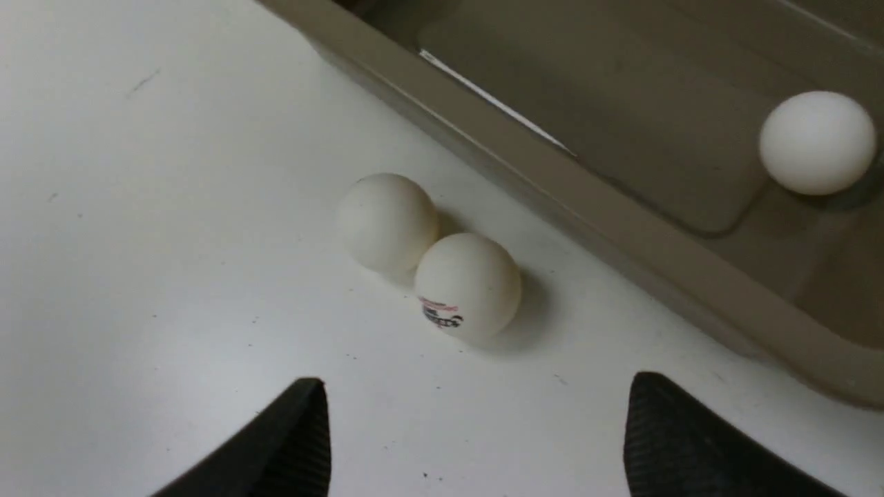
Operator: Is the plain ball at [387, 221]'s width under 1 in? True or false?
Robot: False.
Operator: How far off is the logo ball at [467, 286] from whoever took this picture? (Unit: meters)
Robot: About 0.223 m.
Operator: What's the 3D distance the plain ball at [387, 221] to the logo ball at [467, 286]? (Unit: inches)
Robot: About 1.6 in.
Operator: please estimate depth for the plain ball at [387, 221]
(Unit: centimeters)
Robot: About 23.7 cm.
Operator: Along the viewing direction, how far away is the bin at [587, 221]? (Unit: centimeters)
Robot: About 17.3 cm.
